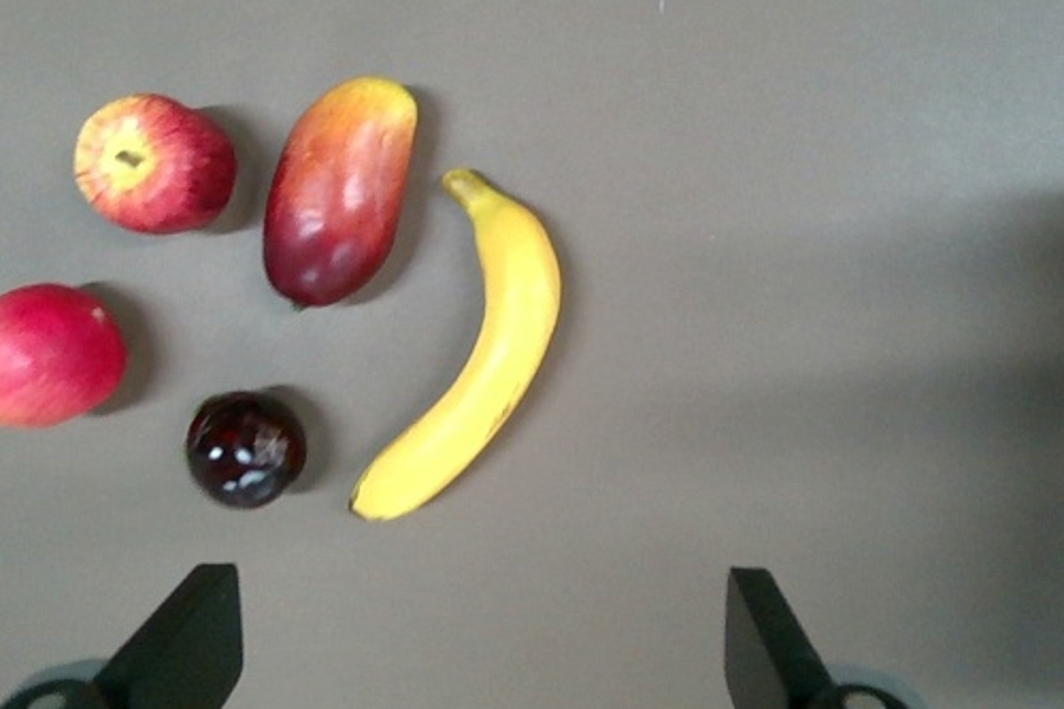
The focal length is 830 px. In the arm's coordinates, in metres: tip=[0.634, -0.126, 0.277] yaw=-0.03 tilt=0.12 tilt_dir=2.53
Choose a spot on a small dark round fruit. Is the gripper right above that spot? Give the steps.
Small dark round fruit: at (245, 439)
Going straight down, the gripper lands at: (568, 400)
Offset right in the picture: about -0.160 m
Offset up in the picture: about -0.013 m
Picture right, in the arm's axes = (cos(yaw), sin(yaw)) = (cos(-0.03), sin(-0.03)) = (1.000, -0.030)
Picture up, in the arm's axes = (-sin(yaw), cos(yaw)) = (0.030, 1.000)
Move = offset right * picture right + offset up * picture up = -0.160 * (1.000, -0.030) + (-0.013) * (0.030, 1.000) = (-0.160, -0.008) m
Target = tip + move = (0.634, -0.126) + (-0.160, -0.008) = (0.474, -0.134) m
Length of the move = sqrt((-0.160)^2 + (-0.008)^2) = 0.160 m
Lined up (within 0.02 m)? 0.160 >= 0.02, so no
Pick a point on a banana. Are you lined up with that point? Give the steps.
Banana: at (520, 269)
Going straight down, the gripper lands at: (568, 400)
Offset right in the picture: about -0.021 m
Offset up in the picture: about 0.071 m
Picture right, in the arm's axes = (cos(yaw), sin(yaw)) = (cos(-0.03), sin(-0.03)) = (1.000, -0.030)
Picture up, in the arm's axes = (-sin(yaw), cos(yaw)) = (0.030, 1.000)
Move = offset right * picture right + offset up * picture up = -0.021 * (1.000, -0.030) + 0.071 * (0.030, 1.000) = (-0.019, 0.072) m
Target = tip + move = (0.634, -0.126) + (-0.019, 0.072) = (0.615, -0.054) m
Length of the move = sqrt((-0.019)^2 + 0.072^2) = 0.074 m
Lined up (within 0.02 m)? 0.074 >= 0.02, so no
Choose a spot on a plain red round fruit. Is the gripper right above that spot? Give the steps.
Plain red round fruit: at (39, 354)
Going straight down, the gripper lands at: (568, 400)
Offset right in the picture: about -0.262 m
Offset up in the picture: about 0.032 m
Picture right, in the arm's axes = (cos(yaw), sin(yaw)) = (cos(-0.03), sin(-0.03)) = (1.000, -0.030)
Picture up, in the arm's axes = (-sin(yaw), cos(yaw)) = (0.030, 1.000)
Move = offset right * picture right + offset up * picture up = -0.262 * (1.000, -0.030) + 0.032 * (0.030, 1.000) = (-0.261, 0.040) m
Target = tip + move = (0.634, -0.126) + (-0.261, 0.040) = (0.373, -0.086) m
Length of the move = sqrt((-0.261)^2 + 0.040^2) = 0.264 m
Lined up (within 0.02 m)? 0.264 >= 0.02, so no
